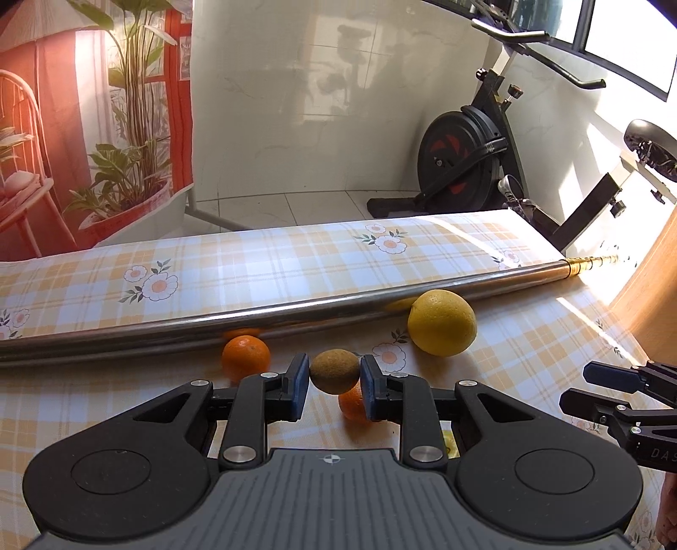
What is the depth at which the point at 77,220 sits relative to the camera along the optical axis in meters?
0.63

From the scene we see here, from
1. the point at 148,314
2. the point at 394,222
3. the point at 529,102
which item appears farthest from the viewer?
the point at 529,102

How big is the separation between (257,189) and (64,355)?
4.068 ft

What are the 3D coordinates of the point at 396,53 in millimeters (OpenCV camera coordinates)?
(270, -983, 1053)

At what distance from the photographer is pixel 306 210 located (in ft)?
4.37

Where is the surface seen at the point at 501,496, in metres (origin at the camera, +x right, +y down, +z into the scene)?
(0.031, 0.039, 0.043)

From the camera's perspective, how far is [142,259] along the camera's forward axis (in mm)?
310

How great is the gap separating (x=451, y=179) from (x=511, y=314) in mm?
967

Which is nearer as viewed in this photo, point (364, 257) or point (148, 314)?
point (148, 314)

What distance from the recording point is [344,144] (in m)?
1.32

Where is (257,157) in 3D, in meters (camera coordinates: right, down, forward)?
(-0.313, -0.537, 1.218)

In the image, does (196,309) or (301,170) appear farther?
(301,170)

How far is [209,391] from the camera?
0.299 ft

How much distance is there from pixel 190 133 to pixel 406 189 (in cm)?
110.5

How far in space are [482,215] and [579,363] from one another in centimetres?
30.8

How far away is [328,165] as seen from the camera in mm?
1368

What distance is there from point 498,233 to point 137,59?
93.5cm

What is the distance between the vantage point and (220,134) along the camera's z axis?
1081mm

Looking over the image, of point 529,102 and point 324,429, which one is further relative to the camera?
point 529,102

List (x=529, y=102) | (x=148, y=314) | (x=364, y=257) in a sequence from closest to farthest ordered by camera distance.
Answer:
(x=148, y=314), (x=364, y=257), (x=529, y=102)

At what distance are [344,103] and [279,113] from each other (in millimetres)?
280

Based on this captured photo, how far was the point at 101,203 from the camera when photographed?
2.242 ft

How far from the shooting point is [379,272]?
13.53 inches
